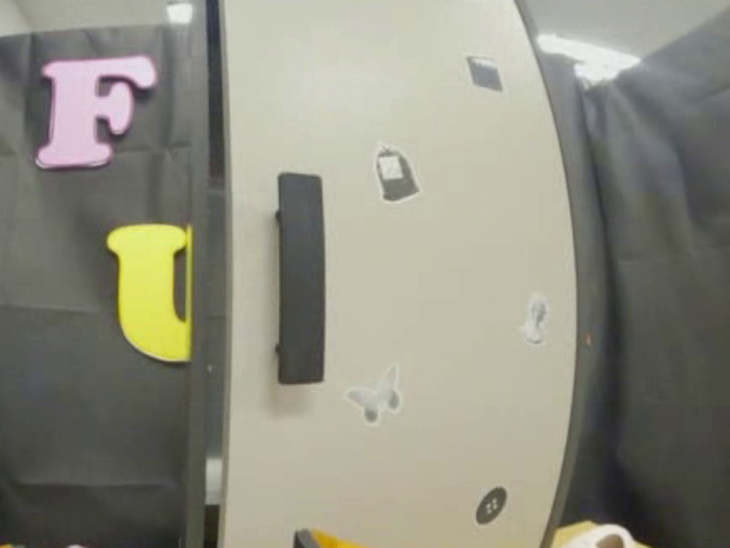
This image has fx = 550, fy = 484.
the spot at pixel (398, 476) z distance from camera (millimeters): 491
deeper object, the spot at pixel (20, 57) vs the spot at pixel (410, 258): spot at pixel (20, 57)
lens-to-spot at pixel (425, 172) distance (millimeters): 536
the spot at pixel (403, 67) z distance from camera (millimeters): 546
